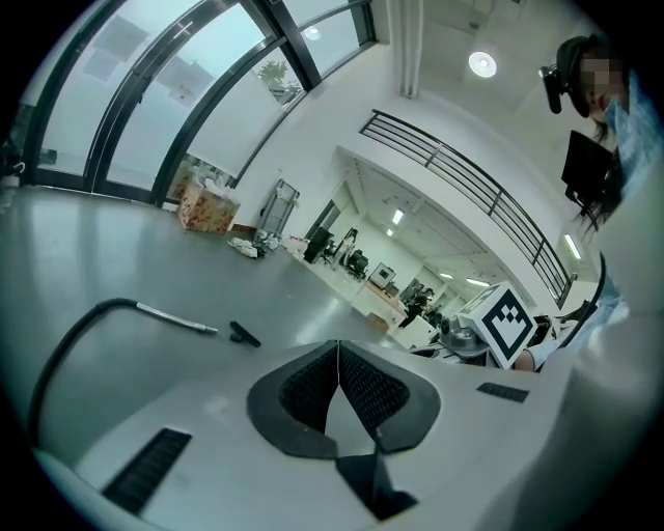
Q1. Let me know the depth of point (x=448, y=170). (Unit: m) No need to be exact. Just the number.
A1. 2.27

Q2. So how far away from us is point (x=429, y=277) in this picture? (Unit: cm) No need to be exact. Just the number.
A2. 577

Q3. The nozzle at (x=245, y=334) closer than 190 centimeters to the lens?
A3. Yes.

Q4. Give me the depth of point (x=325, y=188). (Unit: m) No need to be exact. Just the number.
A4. 3.45

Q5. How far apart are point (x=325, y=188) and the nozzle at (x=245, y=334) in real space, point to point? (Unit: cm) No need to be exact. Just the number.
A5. 341

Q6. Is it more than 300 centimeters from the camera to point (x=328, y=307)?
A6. No.

